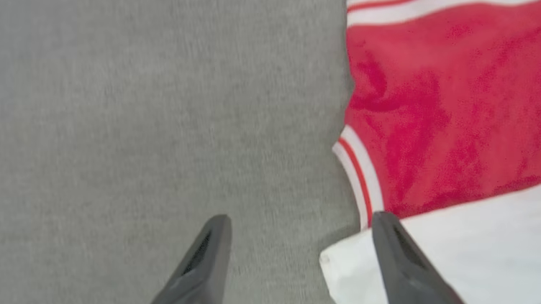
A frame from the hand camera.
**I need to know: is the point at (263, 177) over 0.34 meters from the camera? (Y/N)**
N

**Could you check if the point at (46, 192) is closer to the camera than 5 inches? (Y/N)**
N

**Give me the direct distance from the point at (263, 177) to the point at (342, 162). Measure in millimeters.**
Approx. 49 millimeters

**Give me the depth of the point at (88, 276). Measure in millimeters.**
Approx. 247 millimeters

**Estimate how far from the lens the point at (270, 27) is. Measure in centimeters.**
Approx. 23.1 centimeters

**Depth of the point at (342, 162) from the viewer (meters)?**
Approx. 0.208 meters

